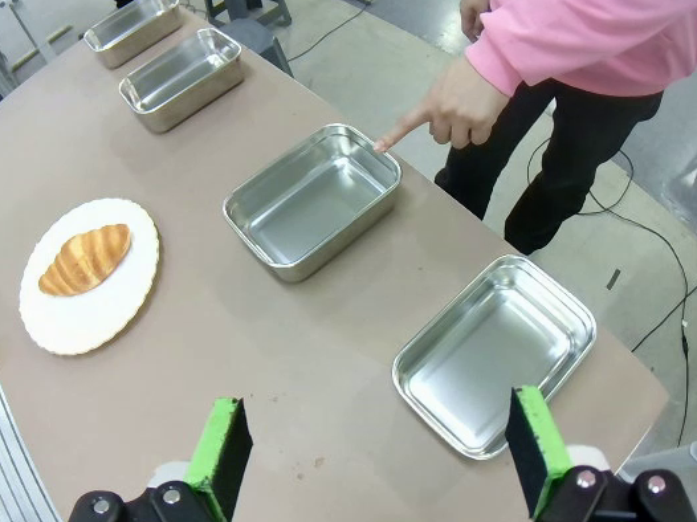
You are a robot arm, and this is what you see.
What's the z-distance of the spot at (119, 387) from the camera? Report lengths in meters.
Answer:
About 0.485 meters
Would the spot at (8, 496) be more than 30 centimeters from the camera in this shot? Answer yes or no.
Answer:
Yes
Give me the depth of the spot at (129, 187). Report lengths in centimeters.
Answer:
About 62.4 centimeters
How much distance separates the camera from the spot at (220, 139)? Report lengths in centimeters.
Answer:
About 64.4 centimeters
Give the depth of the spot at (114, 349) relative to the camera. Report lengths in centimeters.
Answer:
About 50.9 centimeters
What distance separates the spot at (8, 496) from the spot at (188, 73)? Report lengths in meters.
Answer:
About 0.764 meters
